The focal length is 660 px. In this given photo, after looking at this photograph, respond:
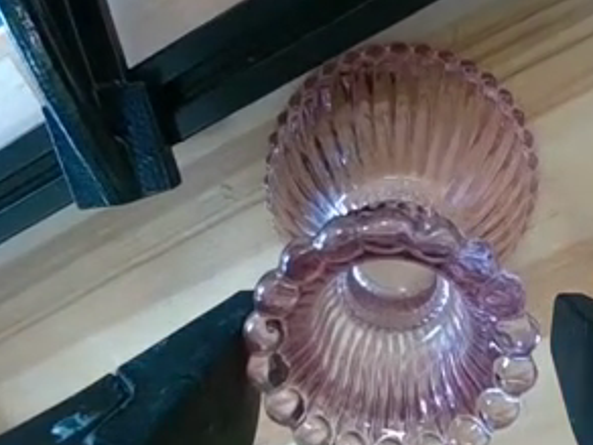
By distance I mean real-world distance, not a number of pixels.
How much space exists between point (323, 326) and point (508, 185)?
0.256 ft

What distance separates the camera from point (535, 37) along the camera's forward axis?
0.510 ft

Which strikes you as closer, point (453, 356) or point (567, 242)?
point (453, 356)

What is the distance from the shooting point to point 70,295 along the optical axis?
201mm

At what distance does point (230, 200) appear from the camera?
183mm

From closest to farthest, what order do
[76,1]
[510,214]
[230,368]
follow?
1. [230,368]
2. [76,1]
3. [510,214]

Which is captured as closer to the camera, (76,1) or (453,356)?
(453,356)

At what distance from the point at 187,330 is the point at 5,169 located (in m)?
0.099

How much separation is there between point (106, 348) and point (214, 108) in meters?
0.091

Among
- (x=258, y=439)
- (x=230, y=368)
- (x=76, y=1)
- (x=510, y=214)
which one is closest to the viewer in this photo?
(x=230, y=368)

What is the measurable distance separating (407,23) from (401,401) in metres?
0.098

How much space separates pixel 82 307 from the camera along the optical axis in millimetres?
202

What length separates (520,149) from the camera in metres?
0.158

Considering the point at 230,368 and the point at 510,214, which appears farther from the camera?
the point at 510,214

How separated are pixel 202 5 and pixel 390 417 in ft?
0.351

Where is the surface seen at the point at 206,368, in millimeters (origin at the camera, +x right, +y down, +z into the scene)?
(-11, 17, 79)

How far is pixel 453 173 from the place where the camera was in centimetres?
15.0

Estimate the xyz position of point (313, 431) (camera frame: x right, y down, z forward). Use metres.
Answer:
(0.003, 0.030, 0.093)

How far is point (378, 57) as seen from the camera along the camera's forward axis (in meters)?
0.157

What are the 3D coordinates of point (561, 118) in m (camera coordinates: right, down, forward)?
(0.067, -0.026, 0.160)

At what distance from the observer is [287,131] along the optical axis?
167mm

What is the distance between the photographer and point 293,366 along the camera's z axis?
0.314ft

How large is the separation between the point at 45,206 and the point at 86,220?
2.3 centimetres
